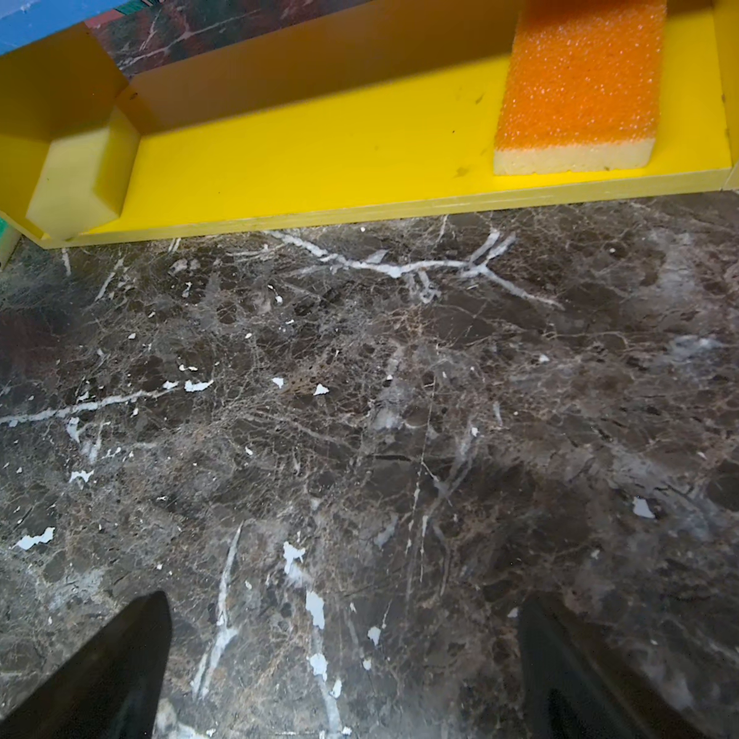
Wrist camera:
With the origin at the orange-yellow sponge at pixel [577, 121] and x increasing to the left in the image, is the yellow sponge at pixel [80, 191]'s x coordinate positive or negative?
positive

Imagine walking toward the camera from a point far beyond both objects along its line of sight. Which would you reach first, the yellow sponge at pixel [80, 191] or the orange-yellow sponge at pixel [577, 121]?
the yellow sponge

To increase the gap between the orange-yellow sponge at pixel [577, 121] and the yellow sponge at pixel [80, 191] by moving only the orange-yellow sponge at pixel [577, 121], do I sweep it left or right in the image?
right

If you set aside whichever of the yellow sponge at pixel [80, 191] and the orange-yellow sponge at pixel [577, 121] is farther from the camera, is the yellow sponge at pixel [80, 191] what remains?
no

